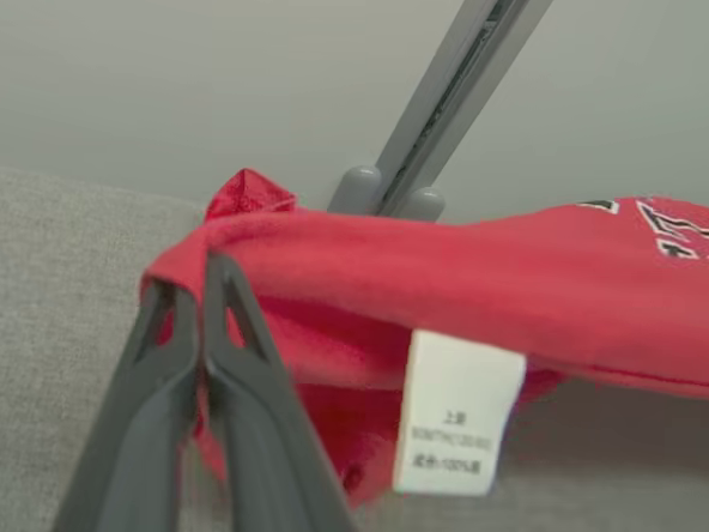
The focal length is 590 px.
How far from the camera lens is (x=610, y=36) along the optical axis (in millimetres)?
564

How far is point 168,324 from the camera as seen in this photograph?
86 mm

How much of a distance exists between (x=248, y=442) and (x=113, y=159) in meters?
0.552

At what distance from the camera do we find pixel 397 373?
14.8 cm

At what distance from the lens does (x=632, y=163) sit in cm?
67.4

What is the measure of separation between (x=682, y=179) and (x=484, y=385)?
25.85 inches

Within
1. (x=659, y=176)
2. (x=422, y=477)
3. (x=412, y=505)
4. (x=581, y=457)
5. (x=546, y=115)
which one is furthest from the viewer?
(x=659, y=176)

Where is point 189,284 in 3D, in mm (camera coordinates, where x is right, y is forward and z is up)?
(-26, 91, -3)

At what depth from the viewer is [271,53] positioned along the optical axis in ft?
1.697

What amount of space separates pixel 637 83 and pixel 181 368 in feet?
2.062

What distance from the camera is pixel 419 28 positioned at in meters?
0.534

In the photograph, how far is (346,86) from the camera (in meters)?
0.558

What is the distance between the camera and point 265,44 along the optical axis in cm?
50.9

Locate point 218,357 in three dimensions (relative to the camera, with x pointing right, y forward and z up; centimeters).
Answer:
(-1.8, 7.7, -1.2)

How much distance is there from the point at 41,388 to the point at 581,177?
0.621 metres

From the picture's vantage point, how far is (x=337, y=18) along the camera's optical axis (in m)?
0.510

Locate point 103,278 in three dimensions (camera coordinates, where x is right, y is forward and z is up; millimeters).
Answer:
(-93, 208, -5)

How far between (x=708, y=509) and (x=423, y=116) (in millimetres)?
430

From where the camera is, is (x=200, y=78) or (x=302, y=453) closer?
(x=302, y=453)

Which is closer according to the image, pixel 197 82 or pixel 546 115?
pixel 197 82

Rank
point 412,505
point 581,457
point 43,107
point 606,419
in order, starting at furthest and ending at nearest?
point 43,107 → point 606,419 → point 581,457 → point 412,505

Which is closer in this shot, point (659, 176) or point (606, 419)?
point (606, 419)

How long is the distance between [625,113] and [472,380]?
0.571 metres
